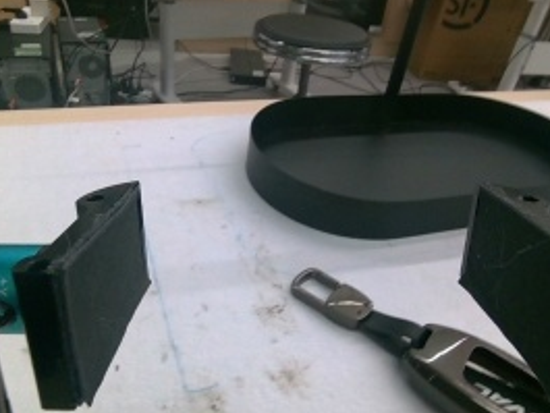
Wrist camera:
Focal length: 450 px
- If the fob and the metal clasp exchange spots in this image, where does the metal clasp sit relative to the fob, left or right?
- right
- Wedging a spacer between the fob and the metal clasp, should it be placed just left or right of the metal clasp in the image?
- right
